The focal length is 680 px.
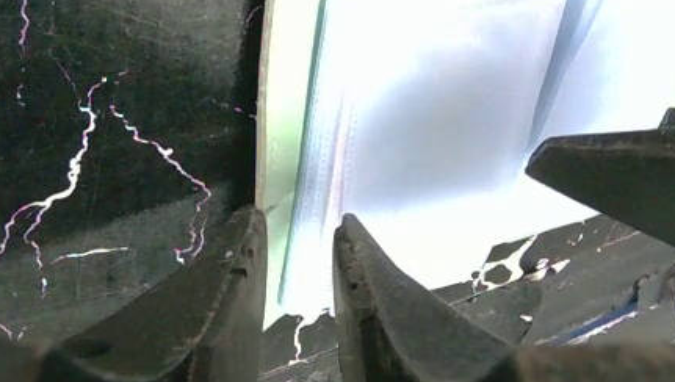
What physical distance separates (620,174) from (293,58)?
0.083 meters

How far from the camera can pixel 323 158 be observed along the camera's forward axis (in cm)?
16.1

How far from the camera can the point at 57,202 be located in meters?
0.139

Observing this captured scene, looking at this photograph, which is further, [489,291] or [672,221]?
[489,291]

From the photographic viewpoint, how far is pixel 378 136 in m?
0.165

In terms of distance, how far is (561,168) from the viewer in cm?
17.0

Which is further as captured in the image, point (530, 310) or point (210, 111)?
point (530, 310)

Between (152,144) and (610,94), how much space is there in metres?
0.137

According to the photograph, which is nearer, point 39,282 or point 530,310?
point 39,282

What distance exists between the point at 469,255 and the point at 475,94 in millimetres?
67

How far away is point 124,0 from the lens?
0.119 m

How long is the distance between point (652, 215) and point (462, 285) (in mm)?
94

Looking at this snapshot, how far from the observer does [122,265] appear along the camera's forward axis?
15.9 centimetres

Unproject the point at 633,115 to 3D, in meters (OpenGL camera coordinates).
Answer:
(0.094, 0.024, -0.219)

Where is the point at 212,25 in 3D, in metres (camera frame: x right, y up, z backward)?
(-0.025, 0.033, -0.131)

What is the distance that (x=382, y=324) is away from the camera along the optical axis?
85 millimetres

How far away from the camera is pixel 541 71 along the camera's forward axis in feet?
0.589

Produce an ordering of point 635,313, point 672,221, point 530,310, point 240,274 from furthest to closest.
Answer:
point 635,313
point 530,310
point 672,221
point 240,274

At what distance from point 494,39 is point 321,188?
0.055 meters

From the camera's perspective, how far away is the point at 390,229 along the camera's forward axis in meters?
0.189

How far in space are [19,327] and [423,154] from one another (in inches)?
4.18

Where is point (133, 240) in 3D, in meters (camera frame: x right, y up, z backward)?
(-0.047, -0.011, -0.156)

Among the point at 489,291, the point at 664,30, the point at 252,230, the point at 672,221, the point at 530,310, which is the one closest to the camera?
the point at 252,230
